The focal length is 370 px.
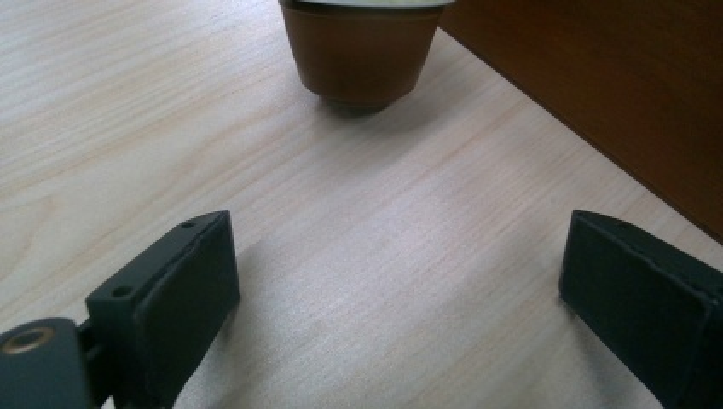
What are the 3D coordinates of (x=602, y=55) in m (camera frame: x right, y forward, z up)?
(0.068, 0.104, 0.042)

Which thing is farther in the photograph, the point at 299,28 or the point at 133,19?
the point at 133,19

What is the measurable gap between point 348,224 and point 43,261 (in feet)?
0.288

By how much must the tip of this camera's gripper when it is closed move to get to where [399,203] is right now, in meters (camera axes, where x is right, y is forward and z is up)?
(0.002, 0.001, 0.008)

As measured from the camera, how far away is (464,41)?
0.474ft

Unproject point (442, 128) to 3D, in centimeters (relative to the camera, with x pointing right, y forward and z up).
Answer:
(2.8, 12.8, 2.6)

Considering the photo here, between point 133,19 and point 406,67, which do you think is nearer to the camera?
point 406,67

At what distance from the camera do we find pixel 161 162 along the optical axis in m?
0.121

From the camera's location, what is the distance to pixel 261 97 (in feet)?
0.439

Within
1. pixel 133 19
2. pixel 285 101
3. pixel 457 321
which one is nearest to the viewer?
pixel 457 321

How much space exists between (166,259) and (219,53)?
10.8 cm

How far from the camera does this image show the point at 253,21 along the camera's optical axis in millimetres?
154

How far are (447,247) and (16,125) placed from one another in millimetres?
151

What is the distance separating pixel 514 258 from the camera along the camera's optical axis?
0.350 ft

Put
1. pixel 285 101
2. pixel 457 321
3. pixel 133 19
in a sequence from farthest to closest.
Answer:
pixel 133 19
pixel 285 101
pixel 457 321

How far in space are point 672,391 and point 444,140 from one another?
0.087 m

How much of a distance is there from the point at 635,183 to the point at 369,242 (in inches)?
3.44

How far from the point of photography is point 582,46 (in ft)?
0.352

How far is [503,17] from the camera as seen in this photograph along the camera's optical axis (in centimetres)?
12.3

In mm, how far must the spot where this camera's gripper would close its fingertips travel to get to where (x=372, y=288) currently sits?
20

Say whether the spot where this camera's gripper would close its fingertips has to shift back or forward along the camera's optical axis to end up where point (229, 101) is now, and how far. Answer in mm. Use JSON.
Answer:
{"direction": "forward", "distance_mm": 20}

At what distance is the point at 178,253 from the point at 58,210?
75mm

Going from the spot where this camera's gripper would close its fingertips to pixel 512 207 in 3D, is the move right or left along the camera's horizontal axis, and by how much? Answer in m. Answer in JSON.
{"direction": "right", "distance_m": 0.037}

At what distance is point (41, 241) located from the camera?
0.353 feet

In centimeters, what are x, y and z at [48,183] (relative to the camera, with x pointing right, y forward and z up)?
(-10.0, 11.7, 0.7)

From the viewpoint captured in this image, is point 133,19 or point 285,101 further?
point 133,19

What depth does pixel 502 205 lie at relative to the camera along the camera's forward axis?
114 mm
